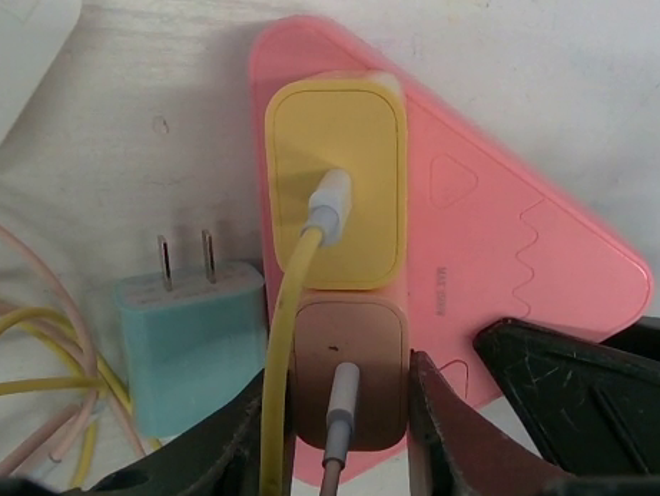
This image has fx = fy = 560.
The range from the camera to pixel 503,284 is 15.7 cm.
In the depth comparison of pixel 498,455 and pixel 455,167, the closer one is pixel 498,455.
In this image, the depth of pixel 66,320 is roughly 17.1 cm.
